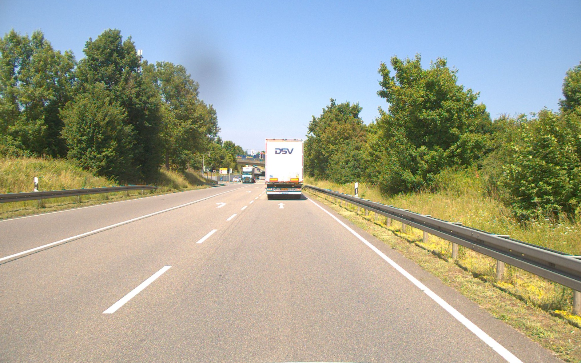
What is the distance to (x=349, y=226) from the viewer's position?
15434mm

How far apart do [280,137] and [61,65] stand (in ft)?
110

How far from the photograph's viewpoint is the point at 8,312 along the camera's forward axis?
5.58m

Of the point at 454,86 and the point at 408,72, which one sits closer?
the point at 454,86

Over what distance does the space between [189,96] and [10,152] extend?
26.7m

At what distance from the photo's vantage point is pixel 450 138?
83.5ft

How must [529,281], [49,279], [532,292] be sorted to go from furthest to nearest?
[529,281]
[49,279]
[532,292]

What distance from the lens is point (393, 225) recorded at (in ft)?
50.6

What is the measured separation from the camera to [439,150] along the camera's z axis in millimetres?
24416

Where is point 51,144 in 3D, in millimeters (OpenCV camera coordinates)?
(-25009, -3702, 52342)

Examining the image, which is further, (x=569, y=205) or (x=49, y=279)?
(x=569, y=205)

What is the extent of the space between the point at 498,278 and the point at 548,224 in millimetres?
4384

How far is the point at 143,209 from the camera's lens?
22.5 meters

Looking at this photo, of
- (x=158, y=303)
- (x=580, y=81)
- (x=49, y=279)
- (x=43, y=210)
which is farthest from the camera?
(x=580, y=81)

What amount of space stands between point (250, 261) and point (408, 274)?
2.86 metres

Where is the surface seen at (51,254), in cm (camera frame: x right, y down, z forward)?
(-465, 135, 972)

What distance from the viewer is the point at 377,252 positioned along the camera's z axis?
33.5ft

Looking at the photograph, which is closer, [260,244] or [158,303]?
[158,303]

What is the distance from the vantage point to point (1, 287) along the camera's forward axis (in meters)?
6.77

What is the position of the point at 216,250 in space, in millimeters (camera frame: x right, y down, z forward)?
(-1551, 1369, 10378)

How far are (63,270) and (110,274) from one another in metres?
0.99

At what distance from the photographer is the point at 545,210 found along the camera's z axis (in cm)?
1138

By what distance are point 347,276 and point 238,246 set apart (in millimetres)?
3802
